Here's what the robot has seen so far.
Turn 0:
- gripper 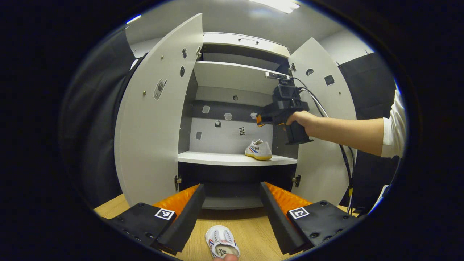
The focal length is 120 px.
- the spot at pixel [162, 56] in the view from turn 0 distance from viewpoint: 5.9in
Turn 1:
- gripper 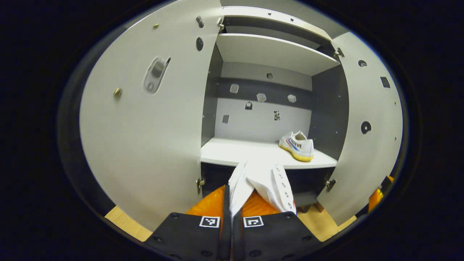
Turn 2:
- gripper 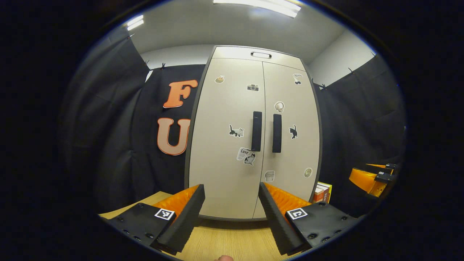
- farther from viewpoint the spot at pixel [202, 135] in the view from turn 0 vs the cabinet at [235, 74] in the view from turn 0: the spot at pixel [202, 135] in the view from turn 0
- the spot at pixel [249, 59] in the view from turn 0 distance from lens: 21.9in
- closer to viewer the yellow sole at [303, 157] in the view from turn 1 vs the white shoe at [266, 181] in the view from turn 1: the white shoe
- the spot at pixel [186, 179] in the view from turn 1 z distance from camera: 8.5in
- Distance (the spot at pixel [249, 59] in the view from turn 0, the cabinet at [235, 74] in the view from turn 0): 7.3in
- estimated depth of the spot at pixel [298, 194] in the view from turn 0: 13.6in
